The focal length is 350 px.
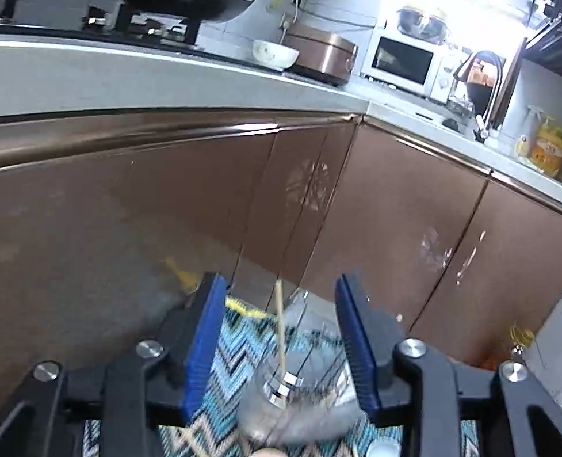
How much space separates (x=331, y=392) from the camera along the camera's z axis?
1.031 ft

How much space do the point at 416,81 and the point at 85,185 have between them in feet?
4.934

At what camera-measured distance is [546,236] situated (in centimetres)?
89.5

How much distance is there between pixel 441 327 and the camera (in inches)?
44.63

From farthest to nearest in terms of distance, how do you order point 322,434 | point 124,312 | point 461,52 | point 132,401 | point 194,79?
point 461,52 → point 124,312 → point 322,434 → point 194,79 → point 132,401

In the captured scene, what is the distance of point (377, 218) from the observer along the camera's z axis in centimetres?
112.9

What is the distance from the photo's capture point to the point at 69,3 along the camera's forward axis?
1.895 ft

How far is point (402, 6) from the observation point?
1325 mm

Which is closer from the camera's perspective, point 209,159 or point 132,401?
point 132,401

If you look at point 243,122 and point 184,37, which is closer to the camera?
point 243,122

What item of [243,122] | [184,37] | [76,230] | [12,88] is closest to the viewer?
[12,88]

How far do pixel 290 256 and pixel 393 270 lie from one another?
15.58 inches

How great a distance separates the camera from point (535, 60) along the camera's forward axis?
3.663 feet

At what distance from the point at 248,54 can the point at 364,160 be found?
0.651 meters

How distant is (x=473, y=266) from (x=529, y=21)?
1.151 m

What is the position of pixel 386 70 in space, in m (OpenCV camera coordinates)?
(0.485, -0.710, 1.443)

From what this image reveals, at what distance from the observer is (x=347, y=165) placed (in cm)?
112.0

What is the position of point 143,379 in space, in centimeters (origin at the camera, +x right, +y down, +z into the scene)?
(-3.1, 3.5, 7.0)

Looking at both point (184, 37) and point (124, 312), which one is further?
point (184, 37)

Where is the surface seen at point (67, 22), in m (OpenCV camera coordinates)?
(-0.502, -0.462, 0.604)

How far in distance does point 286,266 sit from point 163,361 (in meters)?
0.944

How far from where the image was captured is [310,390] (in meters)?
0.301

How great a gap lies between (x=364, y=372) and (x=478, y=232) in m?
1.094
